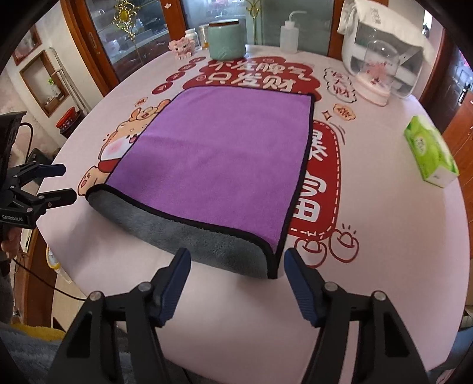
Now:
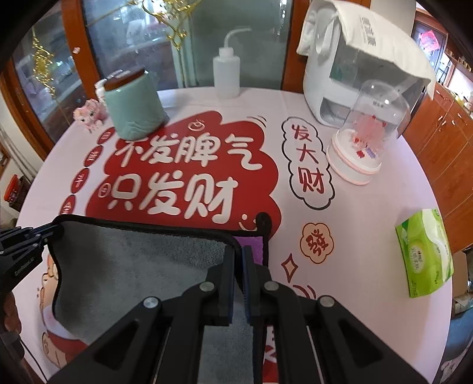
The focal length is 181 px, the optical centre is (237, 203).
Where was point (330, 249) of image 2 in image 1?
[353, 117]
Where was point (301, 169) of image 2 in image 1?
[335, 86]
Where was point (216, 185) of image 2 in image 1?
[282, 80]
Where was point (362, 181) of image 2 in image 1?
[378, 101]
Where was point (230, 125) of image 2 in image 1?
[290, 63]
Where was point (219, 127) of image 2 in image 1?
[283, 62]
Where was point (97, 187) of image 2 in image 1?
[195, 77]
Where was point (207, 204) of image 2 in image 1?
[277, 85]
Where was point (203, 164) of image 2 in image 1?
[274, 73]
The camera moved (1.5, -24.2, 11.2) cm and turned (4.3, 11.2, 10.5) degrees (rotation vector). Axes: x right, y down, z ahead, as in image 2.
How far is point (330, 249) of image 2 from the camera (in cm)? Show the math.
Match in image 1: (353, 117)
Lens distortion: too large to triangulate
Depth ≈ 21.2 cm
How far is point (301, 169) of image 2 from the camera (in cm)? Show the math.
Match in image 1: (335, 86)
Lens distortion: too large to triangulate
Depth ≈ 27.6 cm
